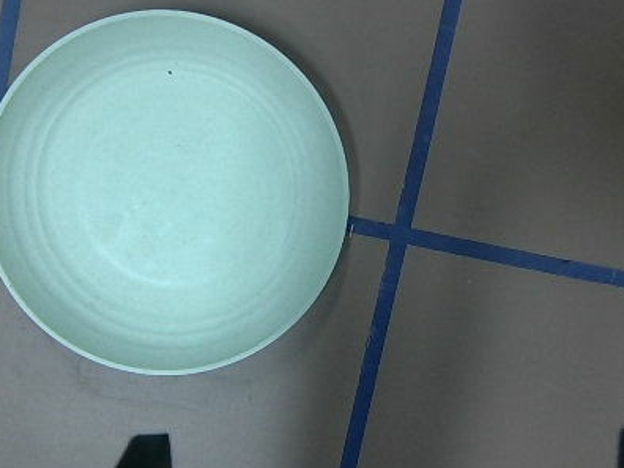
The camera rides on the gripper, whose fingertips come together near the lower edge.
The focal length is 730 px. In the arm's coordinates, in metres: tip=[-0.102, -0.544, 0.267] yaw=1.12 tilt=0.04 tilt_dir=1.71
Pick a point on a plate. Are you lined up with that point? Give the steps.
Plate: pixel (164, 208)
Spot straight below the gripper: (341, 251)
Gap right in the picture ≈ -0.102 m
Gap up in the picture ≈ 0.023 m
Picture right, in the arm's axes = (cos(yaw), sin(yaw)) = (cos(1.12), sin(1.12)) = (0.436, 0.900)
Picture up, in the arm's axes = (-sin(yaw), cos(yaw)) = (-0.900, 0.436)
Move = gap right × picture right + gap up × picture up = -0.102 × (0.436, 0.900) + 0.023 × (-0.900, 0.436) = (-0.065, -0.082) m
Target = tip + move = (-0.102, -0.544) + (-0.065, -0.082) = (-0.167, -0.626) m
Distance to move = √((-0.065)² + (-0.082)²) = 0.105 m
Lined up (within 0.02 m)? 0.105 ≥ 0.02, so no
